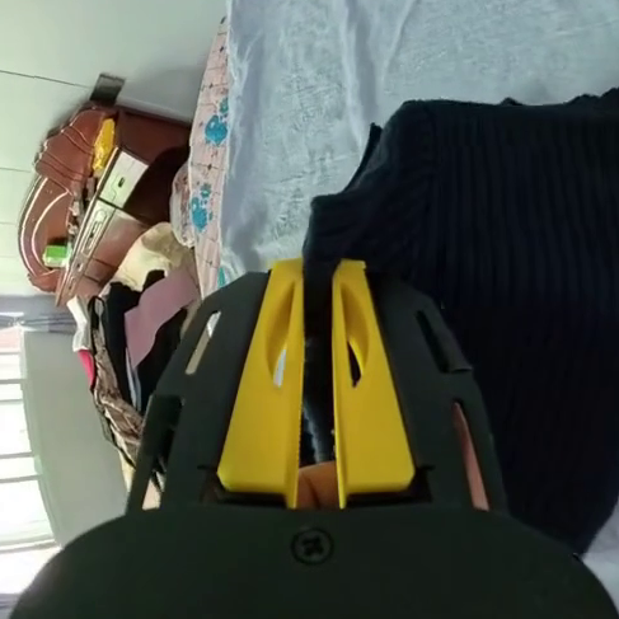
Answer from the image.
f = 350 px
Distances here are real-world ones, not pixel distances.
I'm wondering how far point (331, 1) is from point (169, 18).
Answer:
83 cm.
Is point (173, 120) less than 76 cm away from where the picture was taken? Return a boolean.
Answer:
False
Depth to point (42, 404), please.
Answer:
284 cm.
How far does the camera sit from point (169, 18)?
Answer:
86 cm.
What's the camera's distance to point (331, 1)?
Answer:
40 cm.
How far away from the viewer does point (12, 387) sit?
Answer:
278 cm.
